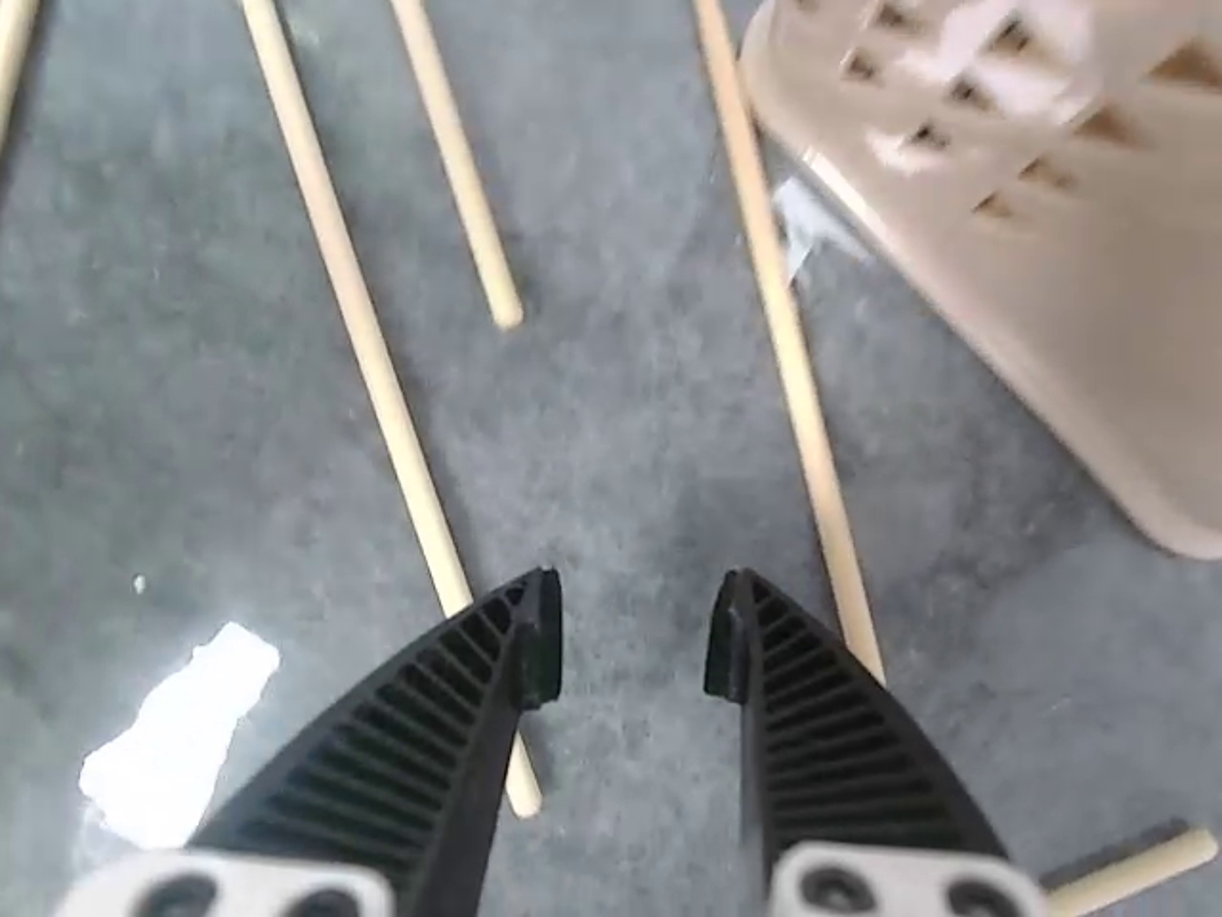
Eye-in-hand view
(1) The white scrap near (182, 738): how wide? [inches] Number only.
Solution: 0.8
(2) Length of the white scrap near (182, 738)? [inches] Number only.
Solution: 1.8
